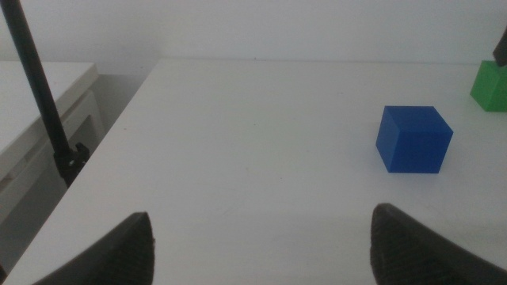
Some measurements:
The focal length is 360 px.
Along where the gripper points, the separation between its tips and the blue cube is 21.3 centimeters.
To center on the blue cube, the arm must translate right.
